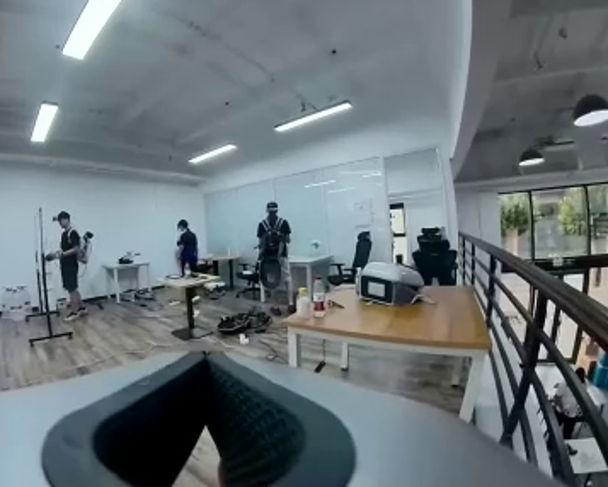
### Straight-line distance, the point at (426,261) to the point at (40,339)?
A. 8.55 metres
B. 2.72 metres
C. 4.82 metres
C

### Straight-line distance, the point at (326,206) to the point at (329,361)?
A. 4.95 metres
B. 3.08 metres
B

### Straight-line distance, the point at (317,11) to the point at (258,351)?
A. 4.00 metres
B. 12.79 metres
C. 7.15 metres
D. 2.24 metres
A

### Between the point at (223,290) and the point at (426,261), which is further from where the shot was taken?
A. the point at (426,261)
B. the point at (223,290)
B

